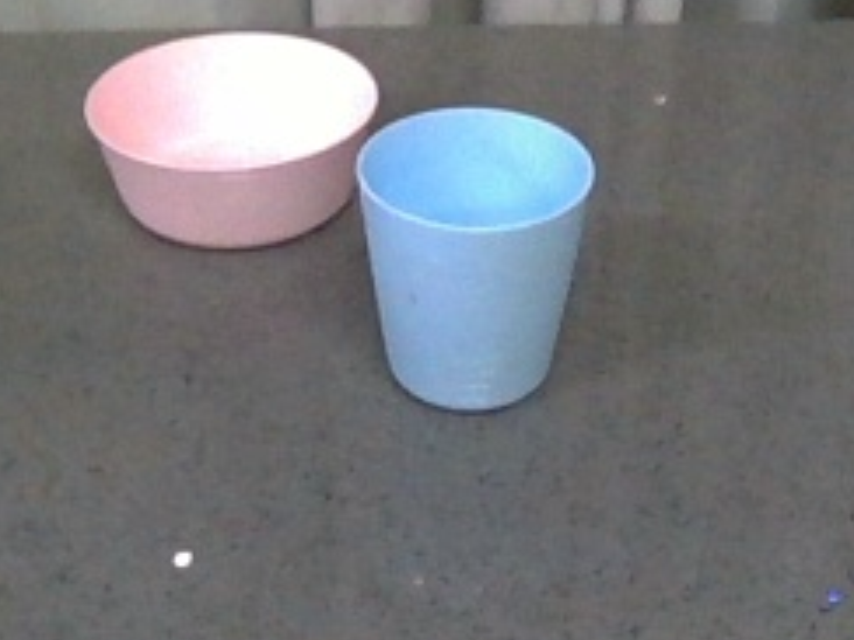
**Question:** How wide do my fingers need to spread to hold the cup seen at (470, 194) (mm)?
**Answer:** 64

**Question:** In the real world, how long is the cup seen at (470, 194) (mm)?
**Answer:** 105

